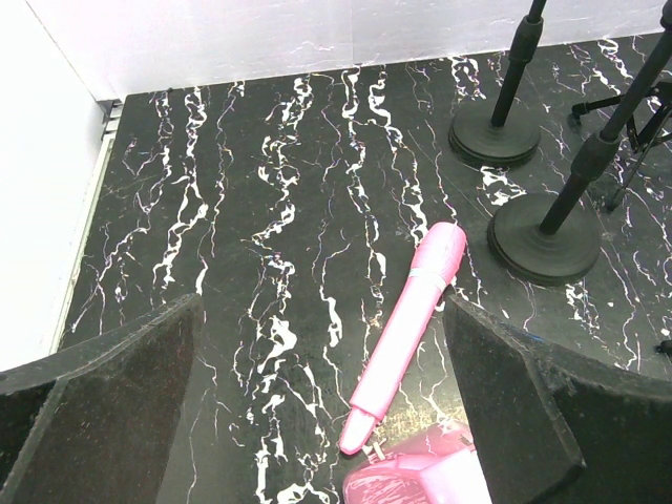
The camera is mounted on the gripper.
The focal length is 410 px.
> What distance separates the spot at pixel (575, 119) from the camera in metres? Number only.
0.525
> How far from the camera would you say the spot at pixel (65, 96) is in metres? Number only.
0.560
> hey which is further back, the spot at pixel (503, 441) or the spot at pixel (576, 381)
spot at pixel (503, 441)
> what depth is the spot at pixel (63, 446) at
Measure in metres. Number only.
0.071
